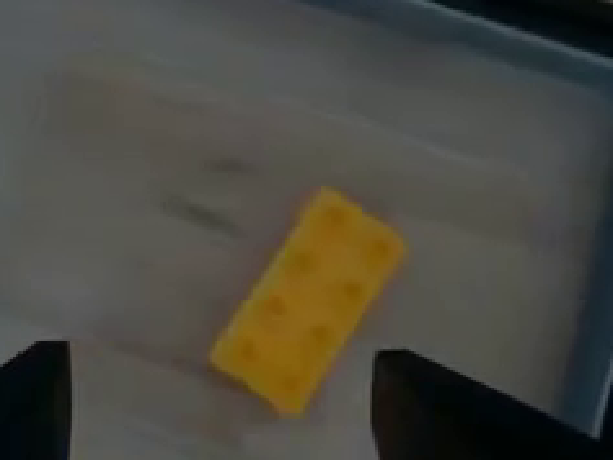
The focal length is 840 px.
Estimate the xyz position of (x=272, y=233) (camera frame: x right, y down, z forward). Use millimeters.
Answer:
(-12, 1, 285)

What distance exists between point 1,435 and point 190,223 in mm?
209

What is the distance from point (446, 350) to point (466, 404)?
204mm

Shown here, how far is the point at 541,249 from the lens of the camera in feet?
0.986

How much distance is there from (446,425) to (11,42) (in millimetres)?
237

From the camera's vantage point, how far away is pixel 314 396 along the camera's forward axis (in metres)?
0.280

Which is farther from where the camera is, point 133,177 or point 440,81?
point 440,81

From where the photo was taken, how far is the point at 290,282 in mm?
260

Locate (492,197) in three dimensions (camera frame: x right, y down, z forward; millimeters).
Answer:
(61, -11, 300)

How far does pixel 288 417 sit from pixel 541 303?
93mm

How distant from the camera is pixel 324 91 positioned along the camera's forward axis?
294 mm

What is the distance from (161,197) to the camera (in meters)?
0.280

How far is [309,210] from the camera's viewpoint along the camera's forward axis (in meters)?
0.265

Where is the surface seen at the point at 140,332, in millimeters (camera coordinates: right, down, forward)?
(-55, 34, 273)

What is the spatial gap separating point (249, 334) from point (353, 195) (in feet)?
0.214

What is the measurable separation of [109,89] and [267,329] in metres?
0.099

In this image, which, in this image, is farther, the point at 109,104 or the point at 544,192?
the point at 544,192

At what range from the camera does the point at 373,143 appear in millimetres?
295

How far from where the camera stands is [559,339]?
0.977ft

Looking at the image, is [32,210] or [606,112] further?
[606,112]

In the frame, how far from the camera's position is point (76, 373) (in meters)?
0.268
